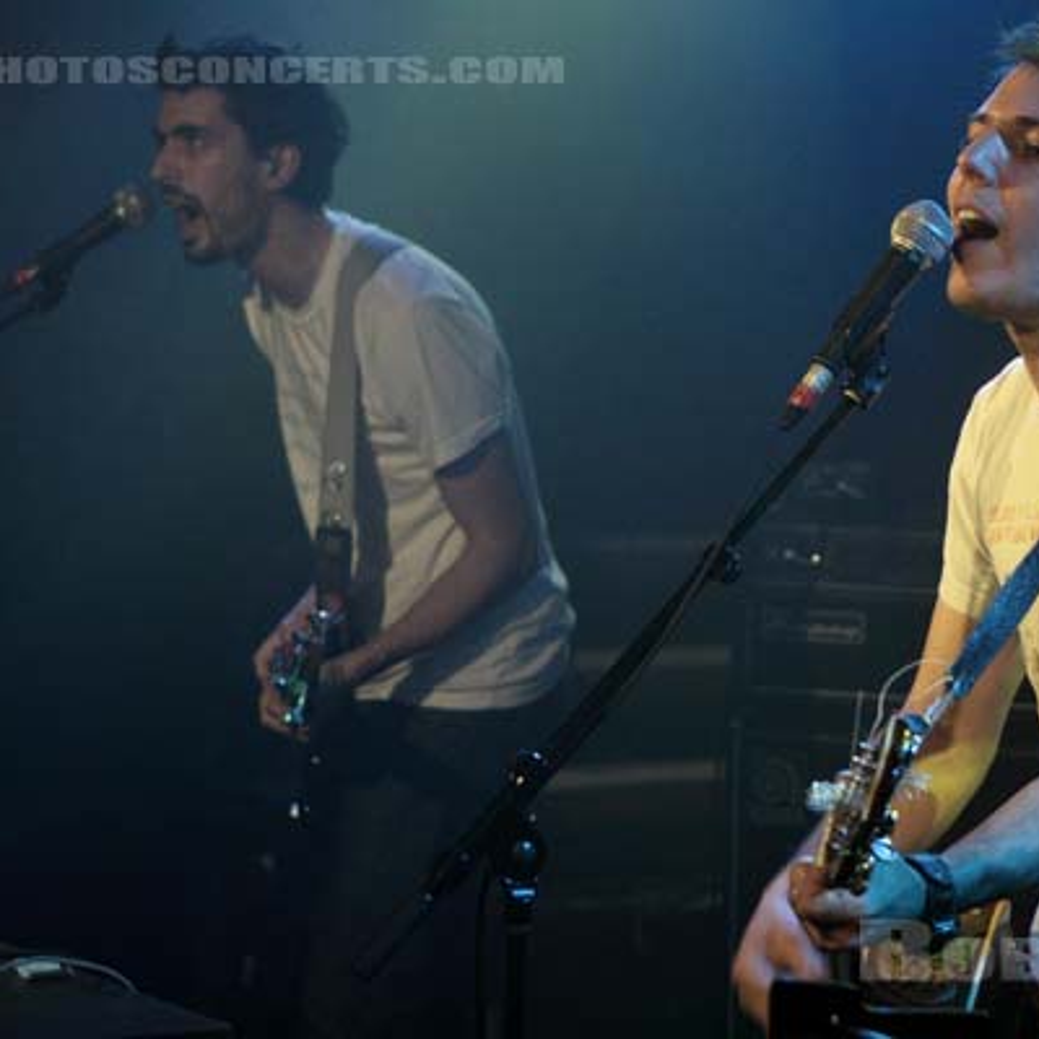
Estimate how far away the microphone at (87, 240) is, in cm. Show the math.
Edge pixels: (13, 289), (146, 184)
Physical span across the view ≈ 41.2 cm
Span in pixels = sqrt((146 - 13)^2 + (289 - 184)^2) = 169 px
Focal length ≈ 2020 px
Depth = focal length * physical span / span in pixels = 2020 * 41.2 / 169 = 492.4 cm
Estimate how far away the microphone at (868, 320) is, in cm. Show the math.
Edge pixels: (927, 199), (791, 425)
Physical span across the view ≈ 34.1 cm
Span in pixels = sqrt((927 - 791)^2 + (425 - 199)^2) = 264 px
Depth = focal length * physical span / span in pixels = 2020 * 34.1 / 264 = 260.9 cm
